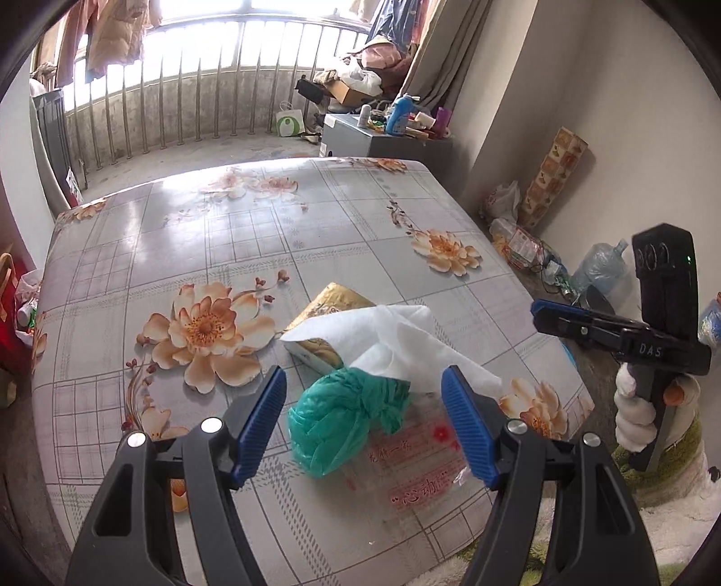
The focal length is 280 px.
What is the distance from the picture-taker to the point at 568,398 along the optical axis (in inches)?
10.06

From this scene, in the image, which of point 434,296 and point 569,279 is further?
point 569,279

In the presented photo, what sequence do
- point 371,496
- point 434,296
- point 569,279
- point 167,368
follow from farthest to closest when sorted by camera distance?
1. point 569,279
2. point 434,296
3. point 167,368
4. point 371,496

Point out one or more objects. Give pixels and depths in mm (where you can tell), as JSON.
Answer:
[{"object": "patterned box", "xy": [554, 176], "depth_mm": 1172}, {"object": "cluttered cabinet", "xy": [383, 135], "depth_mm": 963}, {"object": "gold packet", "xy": [331, 307]}, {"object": "white tissue", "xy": [406, 343], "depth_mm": 188}, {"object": "floral table", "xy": [180, 235], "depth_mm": 295}, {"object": "water jug", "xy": [602, 266]}]

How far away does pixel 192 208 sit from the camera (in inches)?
12.98

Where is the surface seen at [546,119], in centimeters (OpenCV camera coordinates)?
(114.4, -113.6, 113.2)

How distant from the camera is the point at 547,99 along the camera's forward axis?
1009mm

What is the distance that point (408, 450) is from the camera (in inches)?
7.70

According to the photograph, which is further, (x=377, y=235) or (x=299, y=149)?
(x=299, y=149)

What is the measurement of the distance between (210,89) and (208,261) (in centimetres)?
211.2

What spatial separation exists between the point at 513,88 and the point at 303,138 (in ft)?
5.090

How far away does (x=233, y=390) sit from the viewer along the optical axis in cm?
20.0

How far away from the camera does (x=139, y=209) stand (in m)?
0.309

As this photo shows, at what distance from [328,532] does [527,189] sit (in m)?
1.884

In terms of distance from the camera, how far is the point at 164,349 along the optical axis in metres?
0.204

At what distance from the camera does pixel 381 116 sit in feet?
3.539

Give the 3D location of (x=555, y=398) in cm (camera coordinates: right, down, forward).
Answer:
(22.8, 11.1, 25.1)

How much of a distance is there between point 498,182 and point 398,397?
1.680 metres
